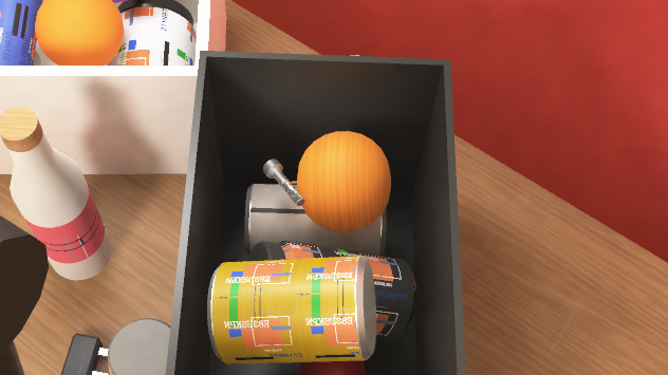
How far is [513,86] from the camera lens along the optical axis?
113.0 centimetres

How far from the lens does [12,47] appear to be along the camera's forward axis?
85.0 cm

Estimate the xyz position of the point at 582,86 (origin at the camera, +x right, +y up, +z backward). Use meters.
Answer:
(0.283, 0.115, -1.054)

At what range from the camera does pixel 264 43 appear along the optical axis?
1.011m

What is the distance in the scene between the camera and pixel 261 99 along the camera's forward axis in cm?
78.3

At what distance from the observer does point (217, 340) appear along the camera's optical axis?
0.637 meters

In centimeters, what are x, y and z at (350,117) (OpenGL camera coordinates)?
(1.4, 6.1, -80.6)

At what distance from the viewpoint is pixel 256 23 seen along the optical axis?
3.359ft

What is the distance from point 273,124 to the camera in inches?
32.16

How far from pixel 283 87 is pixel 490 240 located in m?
0.277

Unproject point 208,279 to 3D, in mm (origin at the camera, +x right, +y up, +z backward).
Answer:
(-109, -80, -801)

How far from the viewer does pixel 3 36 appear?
2.784ft

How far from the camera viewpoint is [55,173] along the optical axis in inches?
28.79

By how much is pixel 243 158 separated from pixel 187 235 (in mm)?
225
